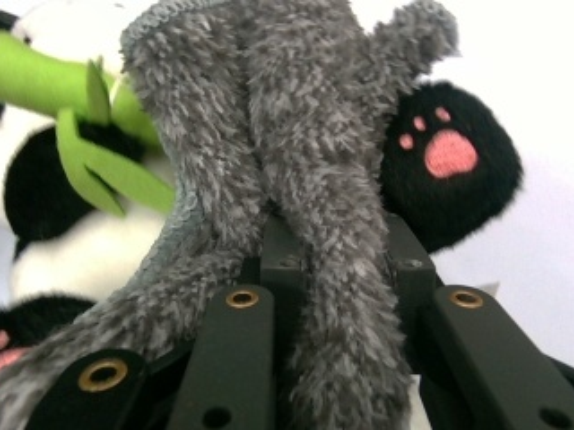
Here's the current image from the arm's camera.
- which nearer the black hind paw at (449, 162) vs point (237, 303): Point (237, 303)
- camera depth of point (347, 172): 8.7 cm
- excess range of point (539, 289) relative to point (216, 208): 7.5 cm
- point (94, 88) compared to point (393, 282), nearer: Point (393, 282)
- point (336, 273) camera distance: 7.6 cm
